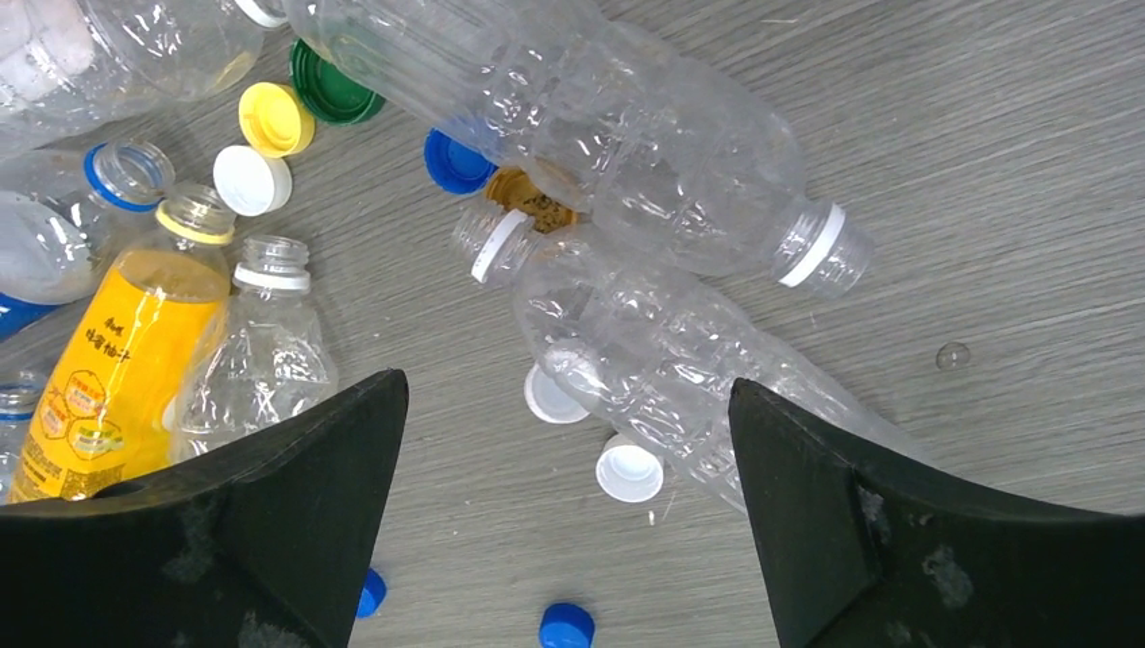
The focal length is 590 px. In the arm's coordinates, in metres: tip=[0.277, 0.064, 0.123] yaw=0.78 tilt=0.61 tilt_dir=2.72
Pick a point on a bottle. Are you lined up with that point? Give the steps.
Bottle: pixel (97, 442)
Spot straight below the gripper: (612, 316)
Gap right in the image ≈ -0.239 m
Gap up in the image ≈ -0.075 m
Image right, in the arm's axes = (cos(yaw), sin(yaw)) = (cos(0.78), sin(0.78)) = (0.711, 0.703)
Image up, in the arm's axes = (-sin(yaw), cos(yaw)) = (-0.703, 0.711)
Move = gap right × image right + gap up × image up = -0.239 × (0.711, 0.703) + (-0.075) × (-0.703, 0.711) = (-0.117, -0.221) m
Goal = tip + move = (0.277, 0.064) + (-0.117, -0.221) = (0.160, -0.157) m
Distance to move = √((-0.117)² + (-0.221)²) = 0.250 m
Lined up (within 0.02 m)? 0.250 ≥ 0.02, so no
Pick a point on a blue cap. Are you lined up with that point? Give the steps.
Blue cap: pixel (459, 169)
Spot straight below the gripper: (612, 316)
Gap right in the image ≈ -0.075 m
Gap up in the image ≈ 0.048 m
Image right, in the arm's axes = (cos(yaw), sin(yaw)) = (cos(0.78), sin(0.78)) = (0.711, 0.703)
Image up, in the arm's axes = (-sin(yaw), cos(yaw)) = (-0.703, 0.711)
Move = gap right × image right + gap up × image up = -0.075 × (0.711, 0.703) + 0.048 × (-0.703, 0.711) = (-0.087, -0.019) m
Goal = tip + move = (0.277, 0.064) + (-0.087, -0.019) = (0.190, 0.045) m
Distance to move = √((-0.087)² + (-0.019)²) = 0.089 m
Lined up (within 0.02 m)? 0.089 ≥ 0.02, so no
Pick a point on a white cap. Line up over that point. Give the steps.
White cap: pixel (251, 176)
Spot straight below the gripper: (612, 316)
Gap right in the image ≈ -0.170 m
Gap up in the image ≈ 0.044 m
Image right, in the arm's axes = (cos(yaw), sin(yaw)) = (cos(0.78), sin(0.78)) = (0.711, 0.703)
Image up, in the arm's axes = (-sin(yaw), cos(yaw)) = (-0.703, 0.711)
Move = gap right × image right + gap up × image up = -0.170 × (0.711, 0.703) + 0.044 × (-0.703, 0.711) = (-0.152, -0.088) m
Goal = tip + move = (0.277, 0.064) + (-0.152, -0.088) = (0.125, -0.024) m
Distance to move = √((-0.152)² + (-0.088)²) = 0.176 m
Lined up already (within 0.02 m)? 0.176 ≥ 0.02, so no
